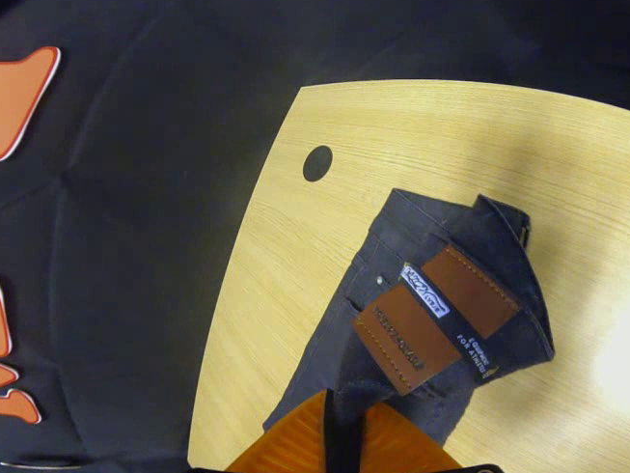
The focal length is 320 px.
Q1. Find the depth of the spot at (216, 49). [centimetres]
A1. Somewhere near 33.4 cm.

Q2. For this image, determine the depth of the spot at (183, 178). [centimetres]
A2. Its depth is about 40.1 cm.

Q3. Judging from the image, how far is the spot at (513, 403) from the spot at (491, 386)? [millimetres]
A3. approx 25 mm

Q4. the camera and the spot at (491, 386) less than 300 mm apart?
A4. yep

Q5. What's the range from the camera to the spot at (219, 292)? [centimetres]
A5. Approximately 53.1 cm.

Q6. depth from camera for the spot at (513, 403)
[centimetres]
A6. Somewhere near 16.3 cm.

